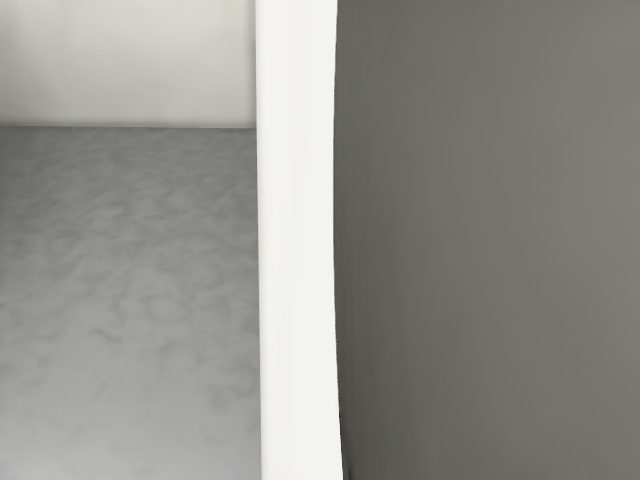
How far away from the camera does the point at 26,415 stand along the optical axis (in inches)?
39.46

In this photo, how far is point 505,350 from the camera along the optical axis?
0.342 metres

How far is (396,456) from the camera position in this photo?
0.617 m

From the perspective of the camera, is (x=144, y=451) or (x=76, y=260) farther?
(x=76, y=260)

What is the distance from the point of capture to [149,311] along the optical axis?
1.224 meters

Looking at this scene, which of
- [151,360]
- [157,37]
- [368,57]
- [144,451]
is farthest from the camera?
[157,37]

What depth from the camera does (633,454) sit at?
226 millimetres

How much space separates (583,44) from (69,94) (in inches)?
73.31

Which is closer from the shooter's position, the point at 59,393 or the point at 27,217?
the point at 59,393

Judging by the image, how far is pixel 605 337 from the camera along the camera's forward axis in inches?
9.57

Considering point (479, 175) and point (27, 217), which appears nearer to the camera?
point (479, 175)

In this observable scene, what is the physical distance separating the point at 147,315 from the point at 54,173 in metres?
0.698

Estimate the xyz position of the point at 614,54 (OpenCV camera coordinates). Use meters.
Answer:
(0.126, -0.079, 0.235)

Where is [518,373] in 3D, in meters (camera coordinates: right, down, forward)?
(0.117, 0.079, 0.325)

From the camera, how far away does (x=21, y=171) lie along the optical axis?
1.640 meters

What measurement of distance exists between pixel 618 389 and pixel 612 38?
5.93 inches

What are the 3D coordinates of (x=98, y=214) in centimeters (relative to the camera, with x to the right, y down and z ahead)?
(-60.3, -6.9, 149.5)

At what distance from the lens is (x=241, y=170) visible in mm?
1721

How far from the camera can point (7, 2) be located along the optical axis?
1.623m

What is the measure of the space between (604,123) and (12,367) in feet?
3.793

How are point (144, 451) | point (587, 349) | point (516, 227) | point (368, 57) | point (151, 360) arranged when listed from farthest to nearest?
1. point (151, 360)
2. point (144, 451)
3. point (368, 57)
4. point (516, 227)
5. point (587, 349)

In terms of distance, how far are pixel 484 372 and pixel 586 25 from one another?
22.4cm

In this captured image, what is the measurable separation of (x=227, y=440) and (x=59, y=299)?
1.767ft
